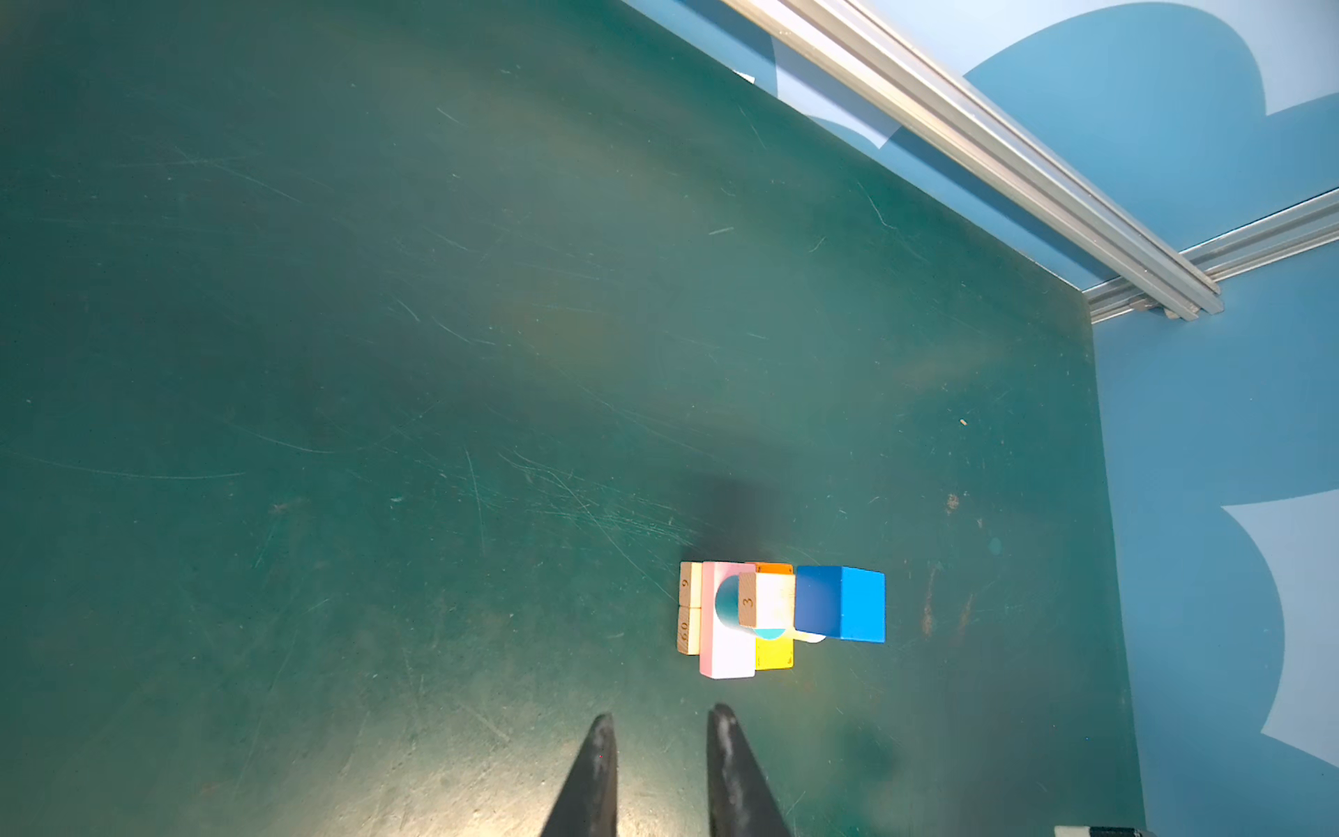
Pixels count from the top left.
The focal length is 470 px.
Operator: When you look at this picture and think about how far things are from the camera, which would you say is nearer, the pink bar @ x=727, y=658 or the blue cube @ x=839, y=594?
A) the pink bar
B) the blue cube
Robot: B
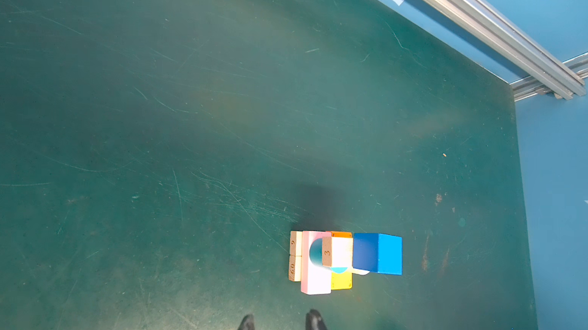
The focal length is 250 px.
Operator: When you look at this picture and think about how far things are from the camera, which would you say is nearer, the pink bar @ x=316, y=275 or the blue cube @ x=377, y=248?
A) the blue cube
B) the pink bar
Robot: A
